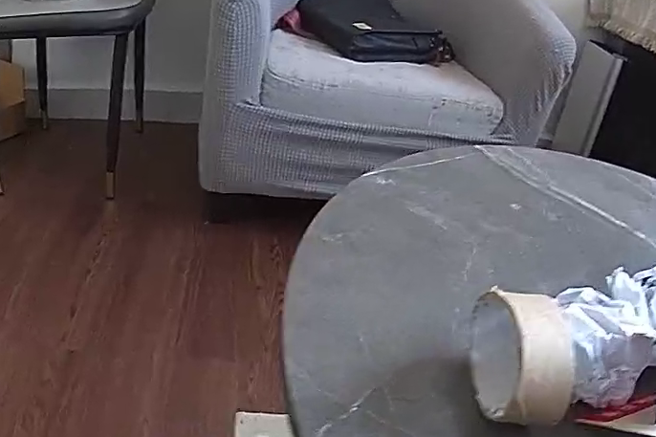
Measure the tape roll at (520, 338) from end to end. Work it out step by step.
Real size: about 4.5 cm
Edges: (522, 294), (522, 424)
Apparent size = 424 - 294 = 130 px
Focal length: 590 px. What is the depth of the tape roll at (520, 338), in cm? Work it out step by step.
Depth = focal length * real size / apparent size = 590 * 4.5 / 130 = 20.4 cm
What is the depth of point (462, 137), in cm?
113.1
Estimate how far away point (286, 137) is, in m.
1.053
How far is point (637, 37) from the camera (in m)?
1.423
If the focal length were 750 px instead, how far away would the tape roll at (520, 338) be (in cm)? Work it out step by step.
Depth = focal length * real size / apparent size = 750 * 4.5 / 130 = 26.0 cm
